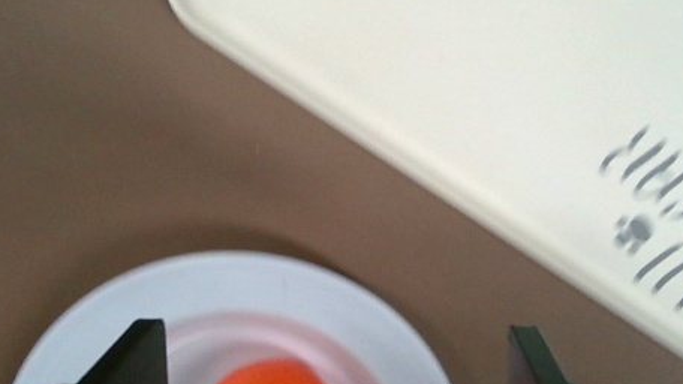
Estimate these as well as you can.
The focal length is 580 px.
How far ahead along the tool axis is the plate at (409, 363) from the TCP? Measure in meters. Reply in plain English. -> Along the tool axis, the plate at (409, 363) sits beyond the tool tip by 0.111 meters.
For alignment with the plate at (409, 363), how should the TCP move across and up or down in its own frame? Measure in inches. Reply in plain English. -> To center the plate at (409, 363) on the tool axis, the gripper moves 1.1 inches to the right and 2.3 inches down.
